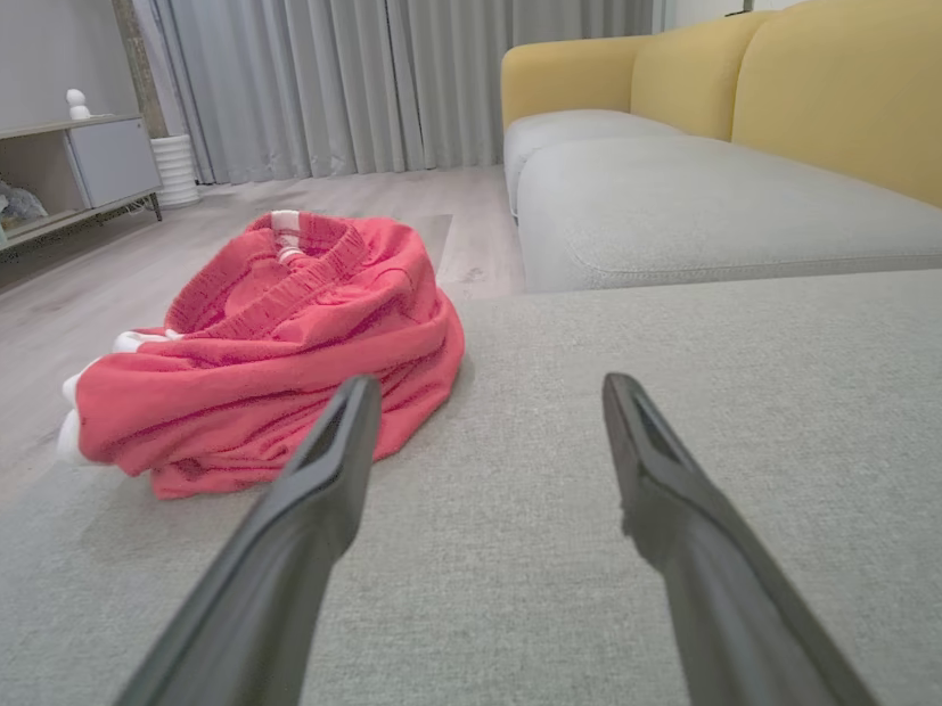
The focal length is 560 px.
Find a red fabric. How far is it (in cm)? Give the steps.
Location: (199, 408)
Edge pixels: (75, 391), (453, 308)
Span in pixels = sqrt((453 - 75)**2 + (391 - 308)**2) = 387 px
Actual span ~ 19.0 cm
Distance = focal length * actual span / span in pixels = 560 * 19.0 / 387 = 27.5 cm
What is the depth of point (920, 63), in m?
0.850
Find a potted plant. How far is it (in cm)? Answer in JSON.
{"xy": [179, 188], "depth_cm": 300.7}
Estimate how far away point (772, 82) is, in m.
1.334
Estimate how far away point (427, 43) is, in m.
3.401
